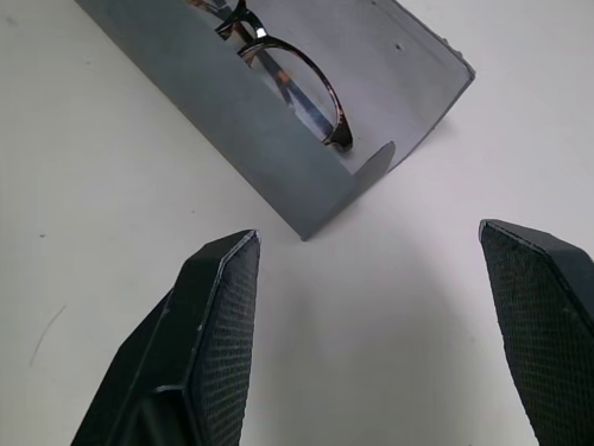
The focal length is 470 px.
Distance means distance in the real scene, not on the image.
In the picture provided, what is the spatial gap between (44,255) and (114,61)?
95 mm

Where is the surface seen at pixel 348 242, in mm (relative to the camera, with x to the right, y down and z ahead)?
(21, 8, 190)

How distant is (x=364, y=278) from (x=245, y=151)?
6.7 cm

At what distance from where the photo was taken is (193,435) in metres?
0.062

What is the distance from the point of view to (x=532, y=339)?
0.074m

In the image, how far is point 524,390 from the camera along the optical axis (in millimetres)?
78

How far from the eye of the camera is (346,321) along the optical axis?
0.559 feet

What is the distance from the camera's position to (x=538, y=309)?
7.3 centimetres

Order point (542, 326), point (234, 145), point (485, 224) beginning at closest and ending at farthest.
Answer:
point (542, 326) < point (485, 224) < point (234, 145)

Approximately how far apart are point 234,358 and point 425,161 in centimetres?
17.8

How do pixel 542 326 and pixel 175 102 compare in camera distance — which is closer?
pixel 542 326

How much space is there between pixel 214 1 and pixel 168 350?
0.663 feet

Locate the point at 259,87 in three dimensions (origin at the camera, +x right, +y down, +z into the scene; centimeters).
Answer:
(-1.3, -4.9, 17.0)

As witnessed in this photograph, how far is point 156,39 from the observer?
0.598 ft

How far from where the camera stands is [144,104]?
19.8 centimetres

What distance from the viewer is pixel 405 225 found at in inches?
7.99

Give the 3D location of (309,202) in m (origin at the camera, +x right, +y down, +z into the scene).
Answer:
(0.005, -0.007, 0.173)

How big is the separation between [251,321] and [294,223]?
94mm

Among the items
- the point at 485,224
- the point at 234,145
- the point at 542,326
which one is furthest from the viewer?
the point at 234,145

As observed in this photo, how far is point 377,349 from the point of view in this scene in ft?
0.550

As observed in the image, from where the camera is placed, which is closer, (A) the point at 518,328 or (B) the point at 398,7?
(A) the point at 518,328
